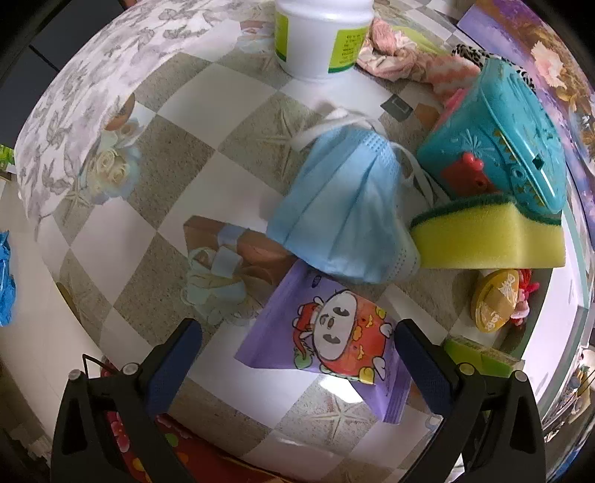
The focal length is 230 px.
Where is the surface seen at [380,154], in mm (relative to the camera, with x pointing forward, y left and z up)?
(105, -44, 52)

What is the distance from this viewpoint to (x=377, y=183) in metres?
0.10

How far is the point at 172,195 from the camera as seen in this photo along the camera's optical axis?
0.399 feet

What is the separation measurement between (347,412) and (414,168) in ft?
0.57

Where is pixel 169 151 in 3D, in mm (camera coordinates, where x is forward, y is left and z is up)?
(122, 83, 68)

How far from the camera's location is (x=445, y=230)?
0.281 ft

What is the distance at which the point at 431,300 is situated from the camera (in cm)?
13.1

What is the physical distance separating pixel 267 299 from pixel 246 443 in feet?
0.38

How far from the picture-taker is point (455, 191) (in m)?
0.12

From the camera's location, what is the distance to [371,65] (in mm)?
117

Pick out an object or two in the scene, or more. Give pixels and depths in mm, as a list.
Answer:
- purple wipes pack (320, 334): 90 mm
- yellow sponge (487, 238): 63 mm
- blue face mask (346, 212): 105 mm

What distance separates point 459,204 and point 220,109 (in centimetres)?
15.1

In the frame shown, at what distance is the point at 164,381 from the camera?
0.215ft

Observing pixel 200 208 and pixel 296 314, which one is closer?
pixel 296 314

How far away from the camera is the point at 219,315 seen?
123 millimetres

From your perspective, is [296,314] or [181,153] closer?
[296,314]
